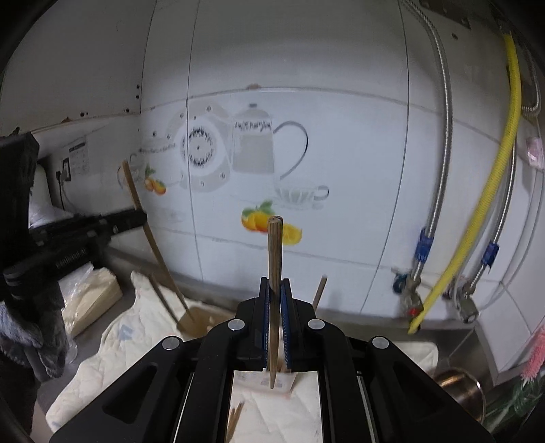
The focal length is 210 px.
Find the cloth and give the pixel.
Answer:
(136, 341)

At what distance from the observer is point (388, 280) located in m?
0.31

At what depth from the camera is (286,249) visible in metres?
0.34

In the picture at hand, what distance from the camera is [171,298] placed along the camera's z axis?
1.352 ft

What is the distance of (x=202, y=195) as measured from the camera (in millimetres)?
339

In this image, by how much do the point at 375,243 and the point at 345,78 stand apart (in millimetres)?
239

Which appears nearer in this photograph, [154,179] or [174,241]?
[154,179]

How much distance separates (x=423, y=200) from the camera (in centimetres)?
23.8

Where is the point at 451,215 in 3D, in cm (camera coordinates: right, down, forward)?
(26.9, -2.4, 22.8)

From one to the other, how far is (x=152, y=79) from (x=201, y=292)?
43.8 cm

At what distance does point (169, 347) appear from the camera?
6.2cm

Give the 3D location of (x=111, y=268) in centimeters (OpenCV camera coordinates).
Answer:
(-51.0, 11.6, 51.5)

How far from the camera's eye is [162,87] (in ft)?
0.88

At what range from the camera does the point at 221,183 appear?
1.046 ft

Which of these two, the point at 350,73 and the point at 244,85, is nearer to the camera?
the point at 350,73

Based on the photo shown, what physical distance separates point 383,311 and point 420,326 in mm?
93

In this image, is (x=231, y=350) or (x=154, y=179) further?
(x=154, y=179)

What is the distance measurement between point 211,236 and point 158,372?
33.2cm
